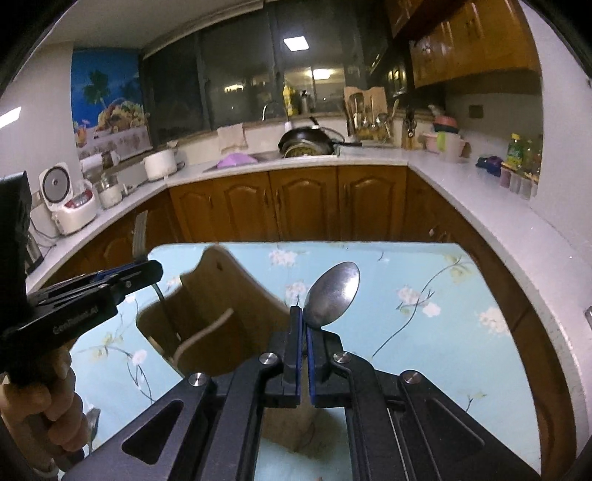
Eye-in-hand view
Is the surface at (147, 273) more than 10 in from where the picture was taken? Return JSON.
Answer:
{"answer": false}
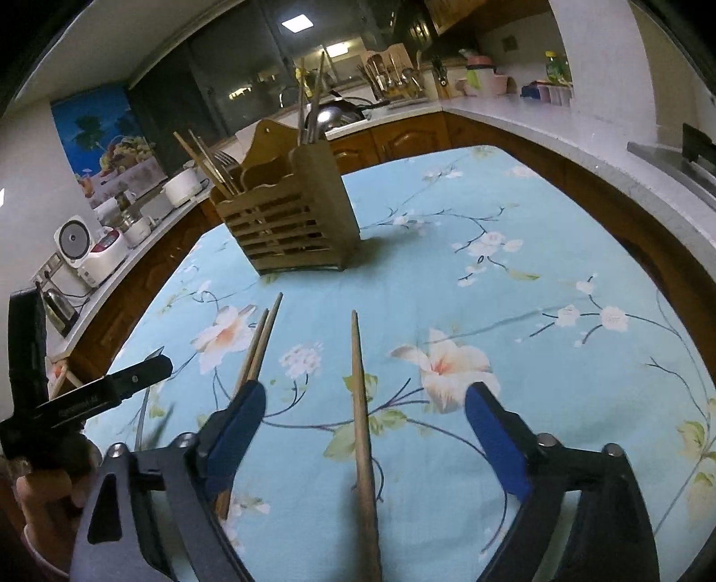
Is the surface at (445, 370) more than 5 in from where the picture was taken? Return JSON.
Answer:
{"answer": true}
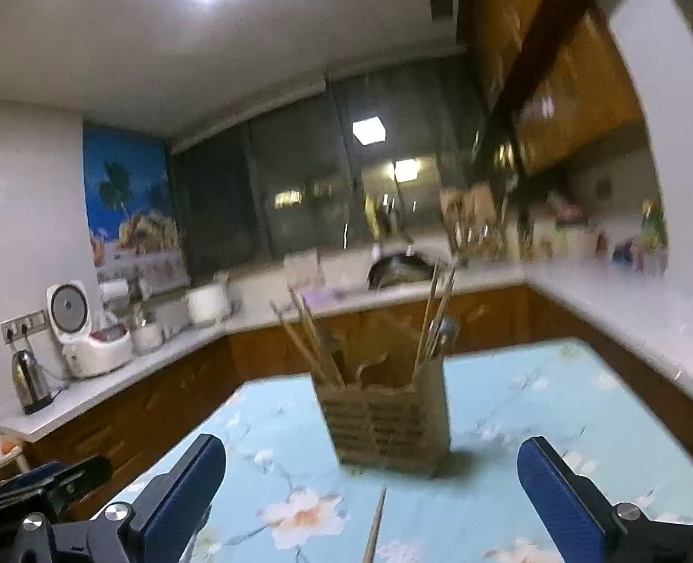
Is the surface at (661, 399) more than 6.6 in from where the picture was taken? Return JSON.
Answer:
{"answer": true}
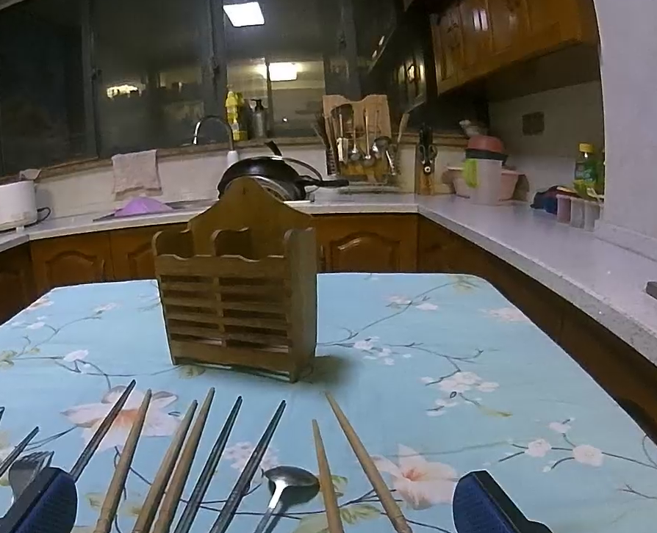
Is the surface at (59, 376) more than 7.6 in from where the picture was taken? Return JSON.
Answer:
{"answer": true}
